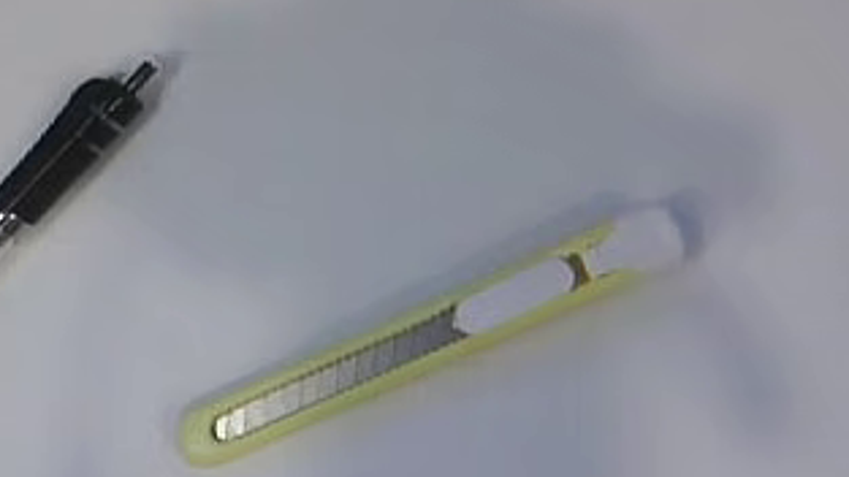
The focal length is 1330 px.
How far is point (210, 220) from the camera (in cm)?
33.3
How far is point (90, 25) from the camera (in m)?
0.346
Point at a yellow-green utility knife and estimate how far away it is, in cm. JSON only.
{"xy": [606, 258], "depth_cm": 29.6}
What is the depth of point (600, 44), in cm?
31.1
